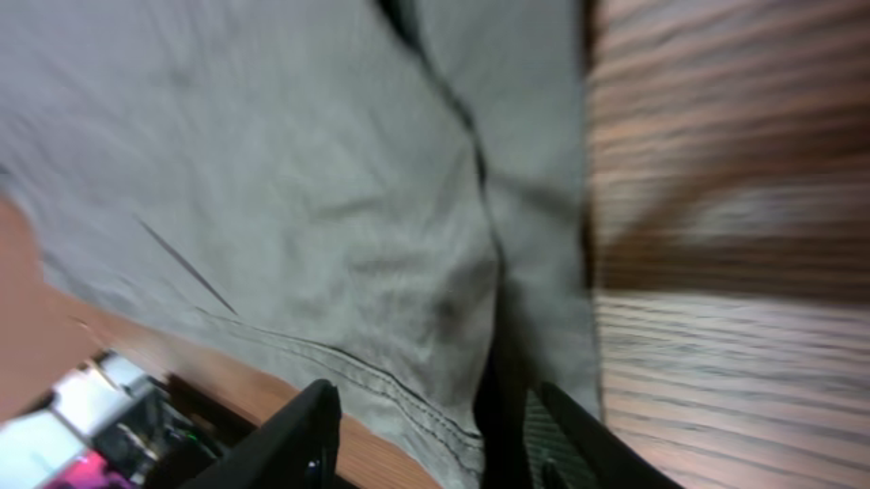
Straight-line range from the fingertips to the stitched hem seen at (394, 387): 102 millimetres.
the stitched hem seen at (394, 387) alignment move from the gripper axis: 16 millimetres left and 66 millimetres down.
